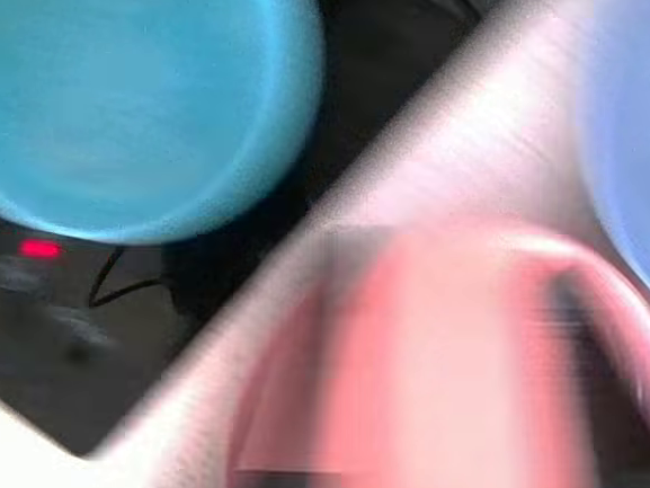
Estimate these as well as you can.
Along the camera's viewing axis, the spot at pixel 419,109 is 0.301 metres out.
In this image, the depth of the spot at pixel 481,95 is roughly 0.305 metres.
The z-distance from the camera to the spot at pixel 450,18 is 0.299 metres.
The photo places the spot at pixel 541,56 at a depth of 0.308 metres.
Looking through the camera, the spot at pixel 308,108 is about 0.293 metres away.
The spot at pixel 541,56 and the spot at pixel 481,95 sit about 0.031 metres from each other.
